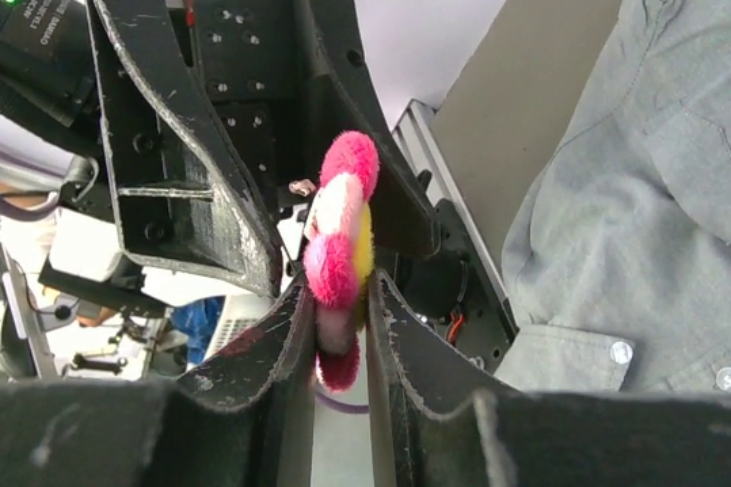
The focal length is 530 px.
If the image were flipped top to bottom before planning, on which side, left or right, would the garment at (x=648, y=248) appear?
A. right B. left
A
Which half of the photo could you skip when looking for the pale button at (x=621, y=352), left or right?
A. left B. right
A
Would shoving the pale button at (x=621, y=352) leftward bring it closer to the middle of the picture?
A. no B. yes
B
